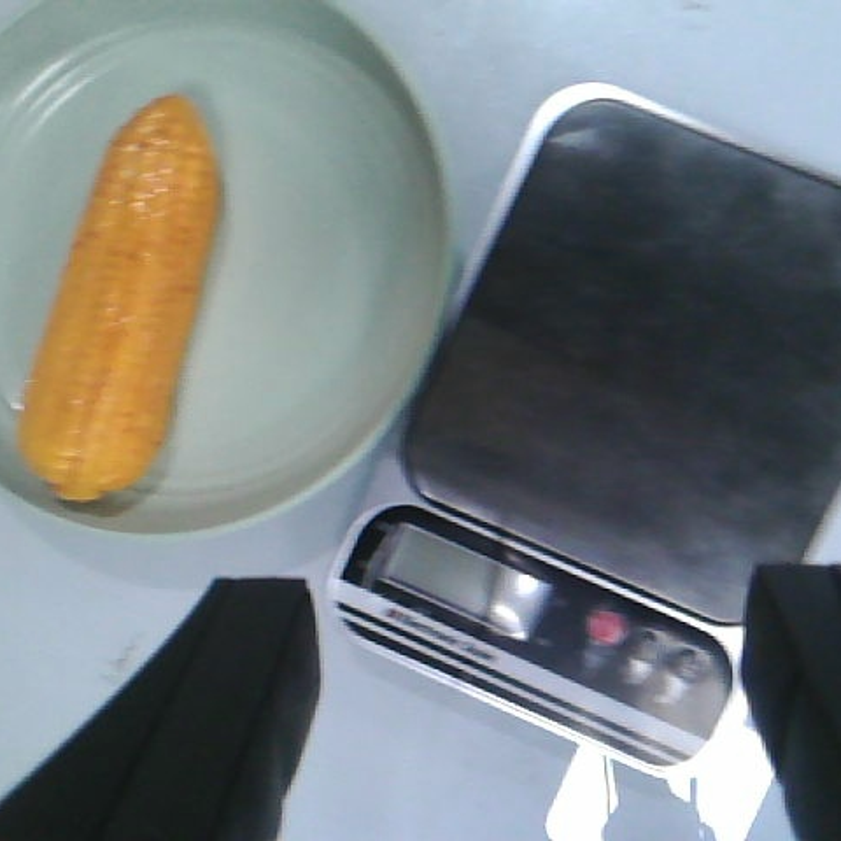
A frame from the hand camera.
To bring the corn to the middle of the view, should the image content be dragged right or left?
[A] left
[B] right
B
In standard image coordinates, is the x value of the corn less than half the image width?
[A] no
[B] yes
B
